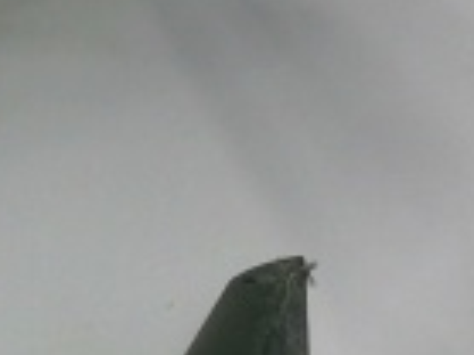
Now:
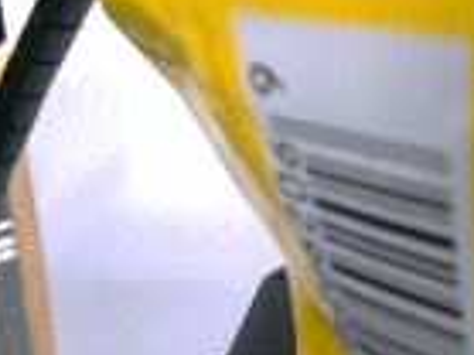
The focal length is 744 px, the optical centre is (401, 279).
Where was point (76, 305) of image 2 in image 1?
out of view
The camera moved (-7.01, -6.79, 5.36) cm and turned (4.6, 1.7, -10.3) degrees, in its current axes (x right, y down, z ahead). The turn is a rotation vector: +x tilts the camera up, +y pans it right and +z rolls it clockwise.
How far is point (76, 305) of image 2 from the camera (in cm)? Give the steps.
Same point in image 1: out of view, so can't triangulate
Depth ≈ 20.6 cm
